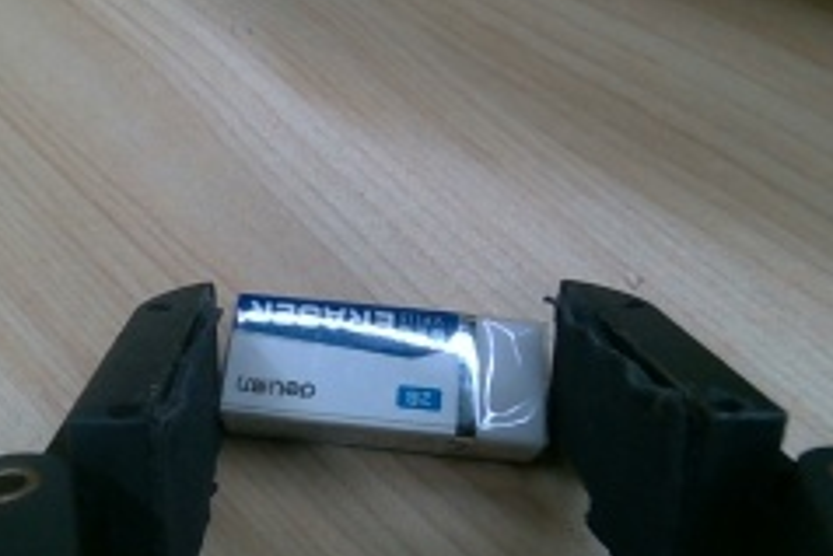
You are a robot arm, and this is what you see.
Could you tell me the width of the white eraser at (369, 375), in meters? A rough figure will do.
0.02 meters
